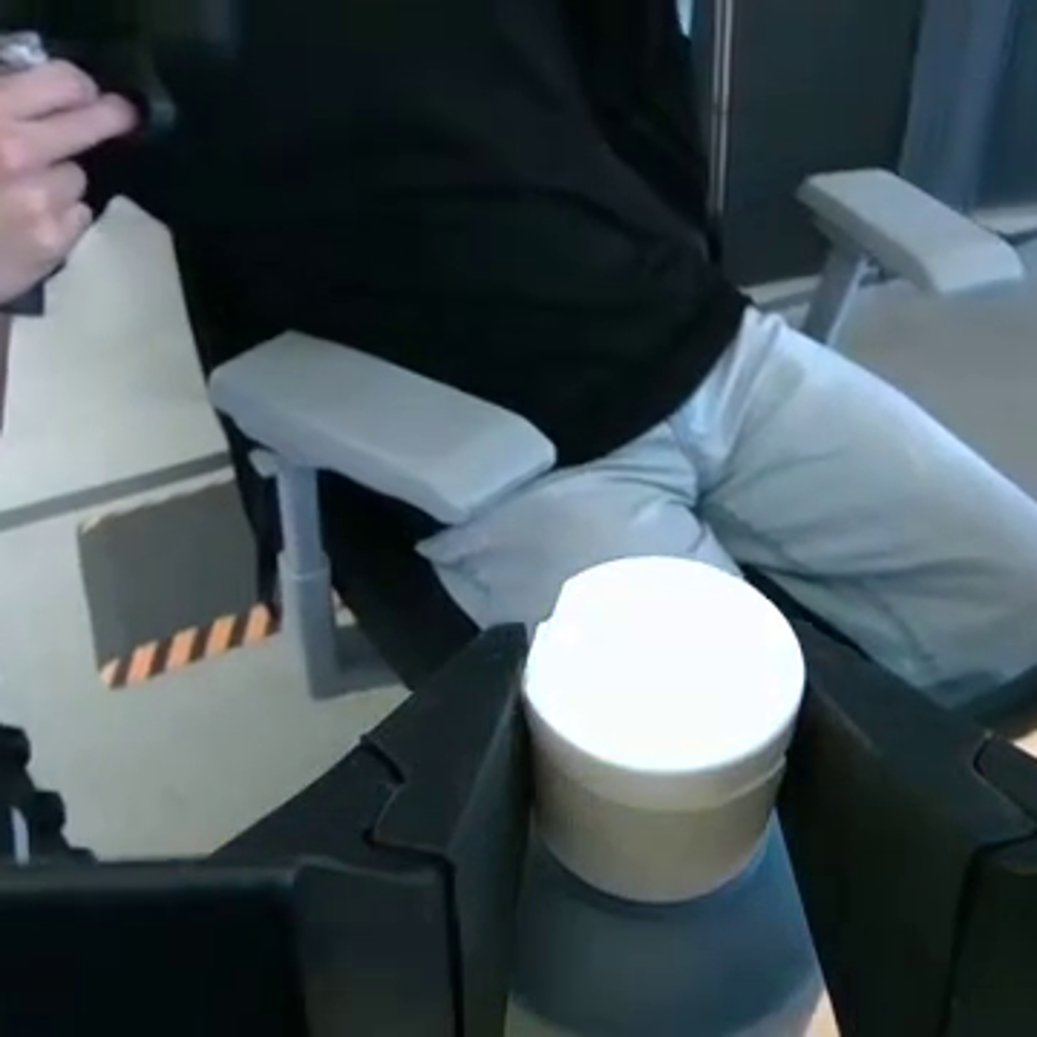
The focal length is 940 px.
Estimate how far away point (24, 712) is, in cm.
141.5
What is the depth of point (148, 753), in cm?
134.0
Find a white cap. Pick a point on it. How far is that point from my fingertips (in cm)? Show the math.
Where the fingertips would meet: pixel (668, 671), depth: about 10.9 cm
White cap: pixel (669, 663), depth: about 8.7 cm
Forward = object depth - fingertip depth = 8.7 - 10.9 = -2.2 cm
Right of the fingertips: about -0.2 cm
Down from the fingertips: about -0.4 cm
Distance = sqrt(forward^2 + right^2 + down^2) = sqrt((-2.2)^2 + (-0.2)^2 + (-0.4)^2) = 2.2 cm
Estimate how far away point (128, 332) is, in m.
2.50
